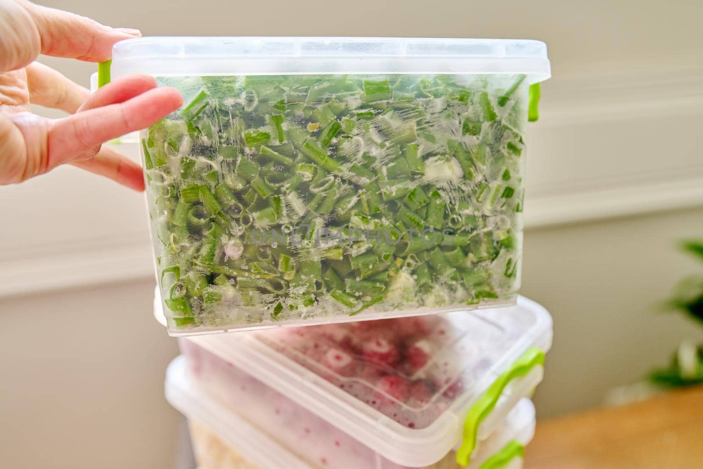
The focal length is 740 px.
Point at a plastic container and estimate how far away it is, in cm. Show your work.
Pixel: (333, 174)
Endpoints: (147, 188), (523, 160)
Size in the image = sqrt((523 - 147)^2 + (188 - 160)^2) = 377 px
Real size: about 15.7 cm
Distance from the camera = focal length * real size / size in the image = 740 * 15.7 / 377 = 30.8 cm
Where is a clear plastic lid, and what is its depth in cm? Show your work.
Pixel: (330, 55)
Endpoints: (115, 55), (548, 62)
Size in the image = sqrt((548 - 115)^2 + (62 - 55)^2) = 433 px
Real size: about 17.3 cm
Distance from the camera = focal length * real size / size in the image = 740 * 17.3 / 433 = 29.6 cm
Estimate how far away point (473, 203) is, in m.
0.324
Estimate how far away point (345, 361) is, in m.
0.373
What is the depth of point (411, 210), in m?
0.319
